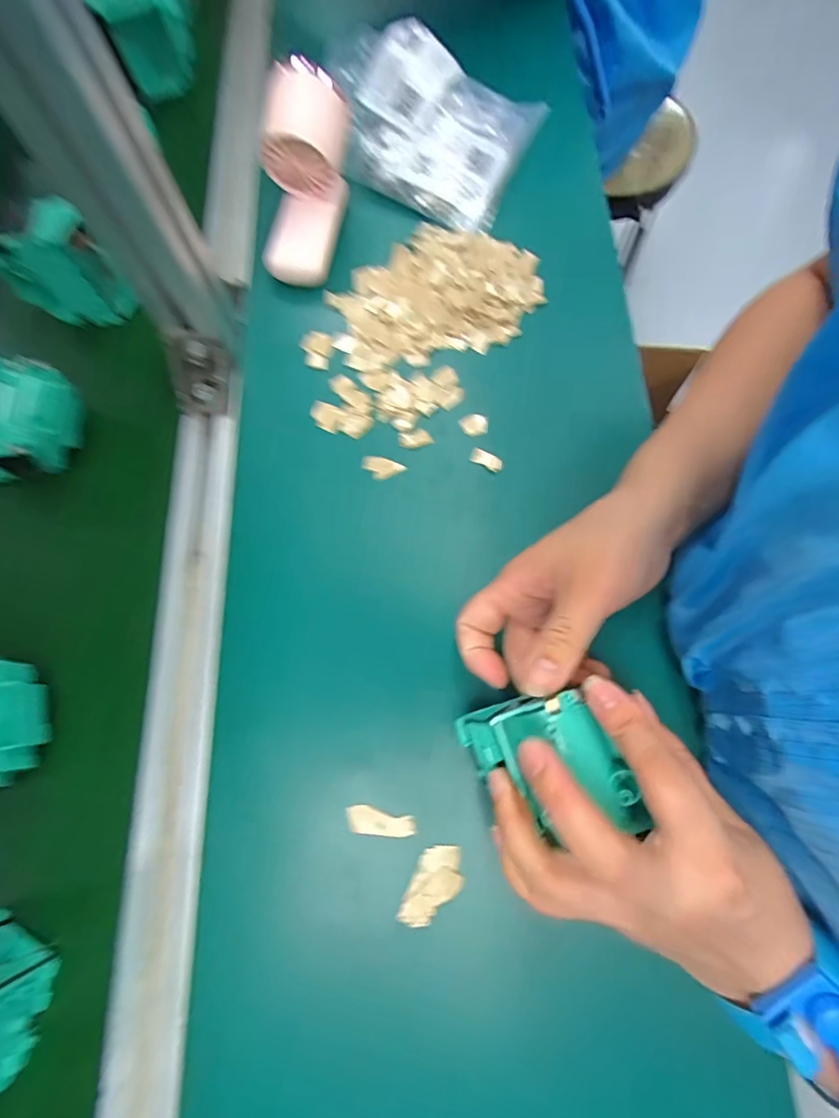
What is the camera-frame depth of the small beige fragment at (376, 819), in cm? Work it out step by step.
Edges: (347, 818), (415, 825)
Real size across the view ~ 3.9 cm
Size in the image = sqrt((415 - 347)**2 + (825 - 818)**2) = 68 px
Focal length ~ 500 px
Depth = focal length * real size / size in the image = 500 * 3.9 / 68 = 28.7 cm
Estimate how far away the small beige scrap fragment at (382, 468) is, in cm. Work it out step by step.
Edges: (363, 460), (405, 472)
Real size across the view ~ 3.1 cm
Size in the image = sqrt((405 - 363)**2 + (472 - 460)**2) = 44 px
Depth = focal length * real size / size in the image = 500 * 3.1 / 44 = 35.2 cm
